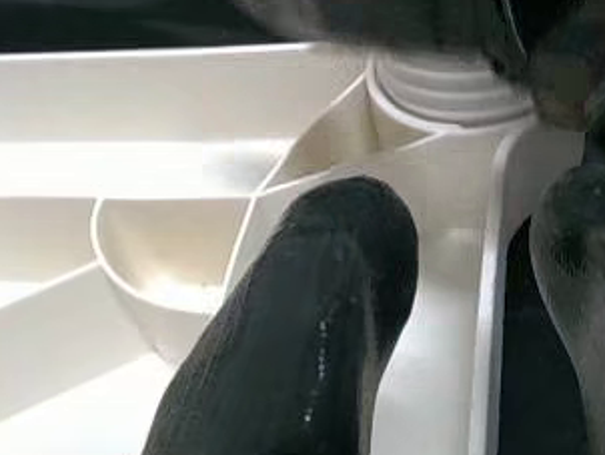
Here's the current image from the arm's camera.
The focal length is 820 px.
Q1. From where this photo was taken, how far away is the spot at pixel (441, 95)?
A1. Approx. 170 mm

Q2. For this image, is the camera closer to the socket near (435, 95) or not, when compared with the spot at pixel (587, 327)? (yes/no)
A2. No

Q3. Straight-line distance, the spot at pixel (587, 327) to the spot at pixel (441, 95)?
A3. Approx. 98 mm

Q4. the depth at the spot at pixel (147, 35)?
A4. Approx. 302 mm

Q5. The spot at pixel (57, 89) is it farther from camera than the spot at pixel (427, 23)? (yes/no)
A5. Yes

Q6. Camera distance of the spot at pixel (53, 125)?
A6. Approx. 244 mm

Q7. How far from the socket near (435, 95) is the spot at pixel (57, 89)?
A7. Approx. 117 mm

